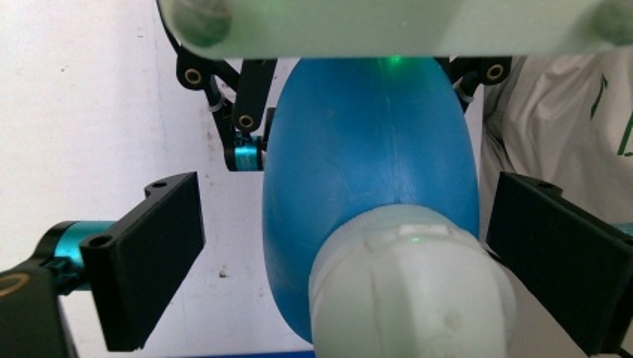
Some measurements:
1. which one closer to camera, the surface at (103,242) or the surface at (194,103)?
The surface at (103,242) is nearer the lens.
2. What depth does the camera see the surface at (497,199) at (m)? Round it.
0.10 meters or so.
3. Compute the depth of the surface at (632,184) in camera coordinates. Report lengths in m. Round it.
Roughly 0.33 meters.
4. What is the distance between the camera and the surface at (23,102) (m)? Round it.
The surface at (23,102) sits about 0.28 meters away.
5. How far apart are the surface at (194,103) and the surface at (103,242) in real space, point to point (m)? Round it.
Somewhere around 0.25 meters.
